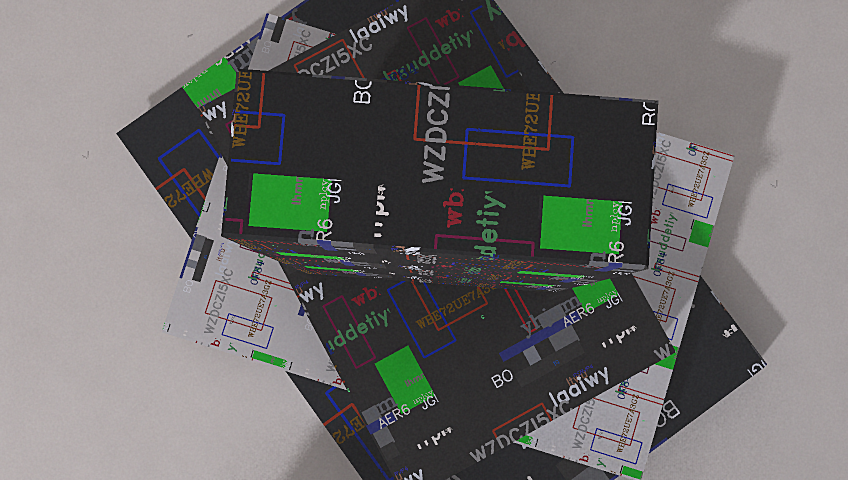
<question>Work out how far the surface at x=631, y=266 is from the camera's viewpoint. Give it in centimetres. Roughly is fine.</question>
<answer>23</answer>
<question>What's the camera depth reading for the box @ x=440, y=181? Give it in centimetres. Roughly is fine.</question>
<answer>23</answer>
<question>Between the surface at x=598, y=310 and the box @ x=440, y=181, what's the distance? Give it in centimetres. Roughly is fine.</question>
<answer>18</answer>
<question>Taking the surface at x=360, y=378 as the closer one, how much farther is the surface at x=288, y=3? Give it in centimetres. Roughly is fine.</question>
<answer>8</answer>
